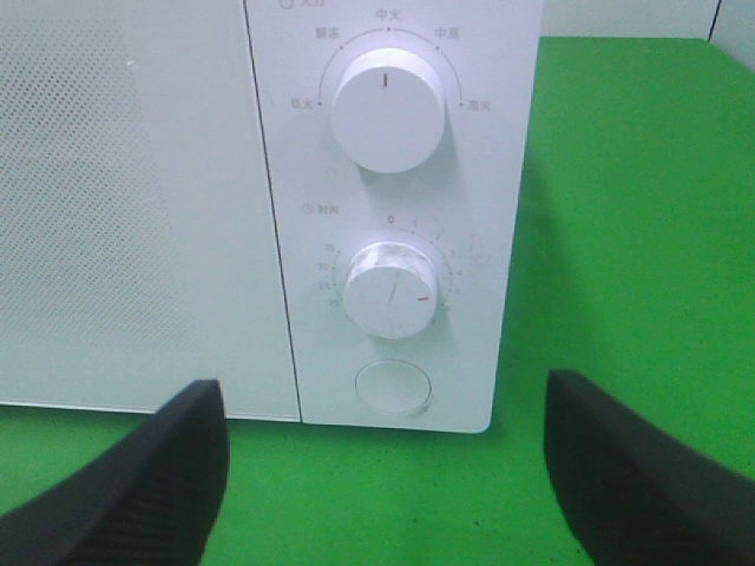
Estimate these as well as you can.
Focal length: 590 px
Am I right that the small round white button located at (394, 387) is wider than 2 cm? Yep
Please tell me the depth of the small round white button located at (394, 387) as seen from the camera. 27.1 cm
